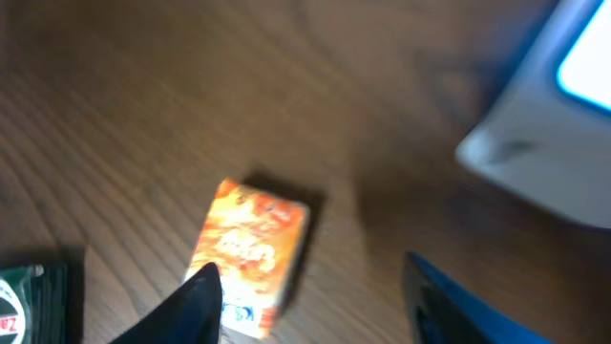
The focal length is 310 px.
Question: Does the hand's line of travel pass the scanner at (x=554, y=143) at a distance of 50 millimeters or less?
Answer: nope

Question: Does the hand's line of travel pass the box at (x=250, y=252) at a distance of 20 millimeters or less?
Answer: nope

Question: Determine if the end effector, advanced 100 millimeters along its pointing direction, would still be short of the scanner at (x=554, y=143).
Answer: nope

Question: Would moving the gripper 26 millimeters in its pointing direction leave it still before the box at (x=250, y=252)?
Answer: yep

